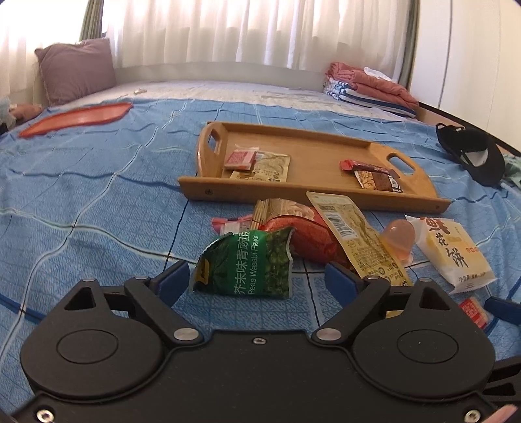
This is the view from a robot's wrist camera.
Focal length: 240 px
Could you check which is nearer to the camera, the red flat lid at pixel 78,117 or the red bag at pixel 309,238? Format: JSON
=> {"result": "red bag"}
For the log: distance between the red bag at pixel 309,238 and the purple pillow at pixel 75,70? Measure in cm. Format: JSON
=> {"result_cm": 148.5}
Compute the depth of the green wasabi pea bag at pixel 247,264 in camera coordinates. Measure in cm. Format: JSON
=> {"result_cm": 14.9}
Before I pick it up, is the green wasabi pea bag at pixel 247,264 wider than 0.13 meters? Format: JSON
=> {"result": false}
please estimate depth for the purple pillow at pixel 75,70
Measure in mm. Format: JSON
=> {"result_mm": 890}
